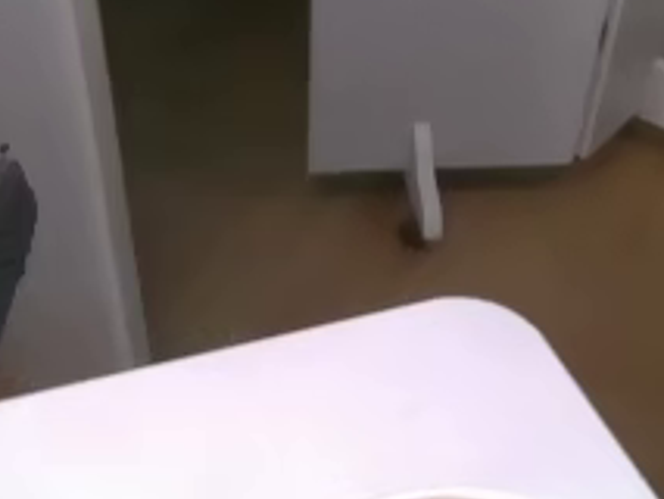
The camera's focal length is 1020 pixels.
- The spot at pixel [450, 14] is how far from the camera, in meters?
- It's about 1.322 m away.
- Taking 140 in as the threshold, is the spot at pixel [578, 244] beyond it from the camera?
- no
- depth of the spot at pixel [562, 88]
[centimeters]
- Looks like 142.2 cm.
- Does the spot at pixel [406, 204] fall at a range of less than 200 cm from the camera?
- yes
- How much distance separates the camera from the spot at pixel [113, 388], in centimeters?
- About 30.5 cm from the camera.
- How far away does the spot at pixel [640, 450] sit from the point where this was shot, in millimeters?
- About 1161 mm.
